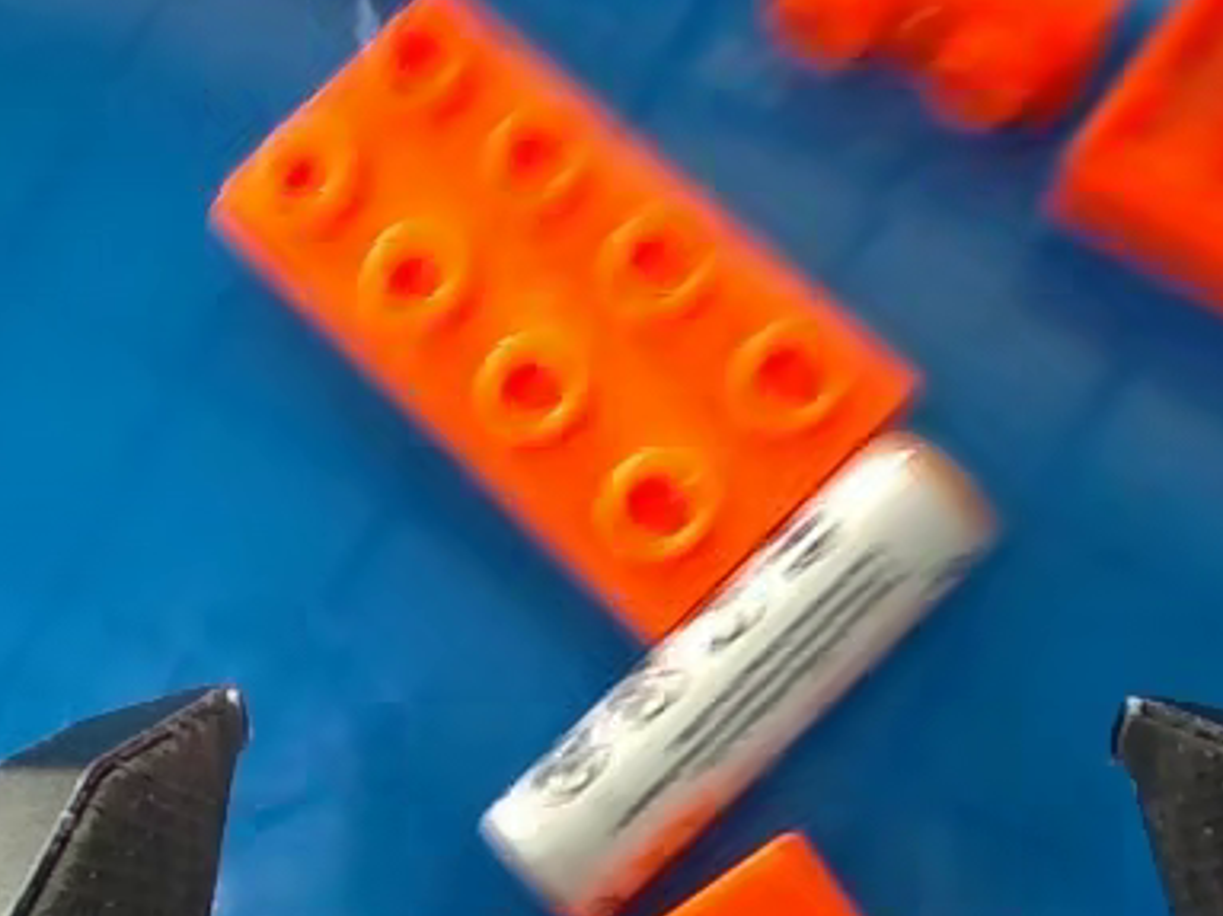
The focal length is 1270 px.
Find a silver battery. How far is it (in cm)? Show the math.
Position in the image: (739, 678)
Edges: (527, 885), (957, 470)
Apparent size = √((957 - 527)² + (885 - 470)²) = 598 px
True size ≈ 5.3 cm
Depth = focal length · true size / apparent size = 1270 · 5.3 / 598 = 11.3 cm
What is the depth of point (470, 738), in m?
0.13
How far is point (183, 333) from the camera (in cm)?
14.1
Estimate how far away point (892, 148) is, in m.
0.13
